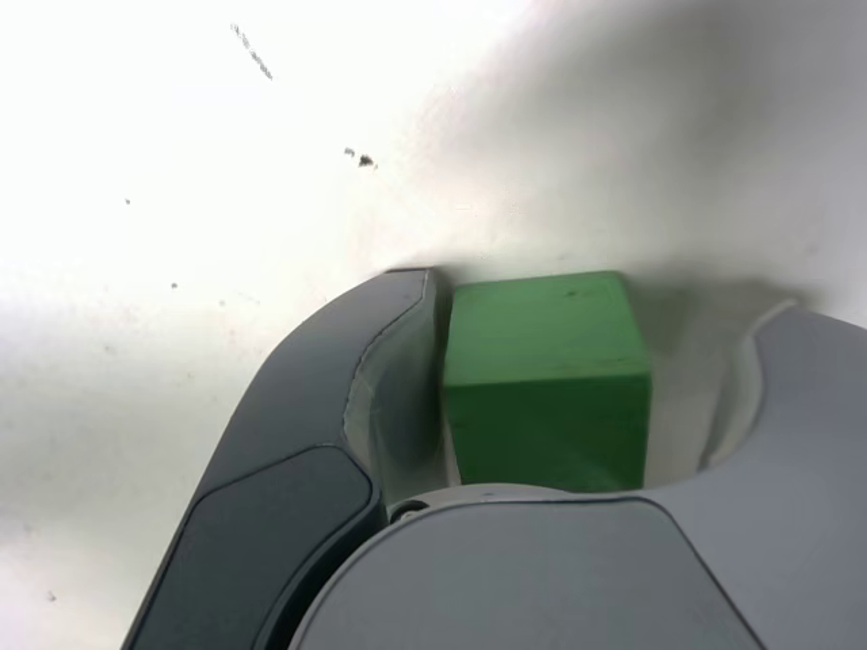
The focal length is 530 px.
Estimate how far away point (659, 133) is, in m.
0.110
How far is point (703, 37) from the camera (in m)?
0.099
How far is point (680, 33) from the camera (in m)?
0.099
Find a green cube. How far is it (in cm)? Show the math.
Pixel: (546, 355)
Edges: (445, 381), (650, 381)
Span in pixels = 650 - 445 = 205 px
True span ~ 3.9 cm
Distance = focal length * true span / span in pixels = 530 * 3.9 / 205 = 10.1 cm
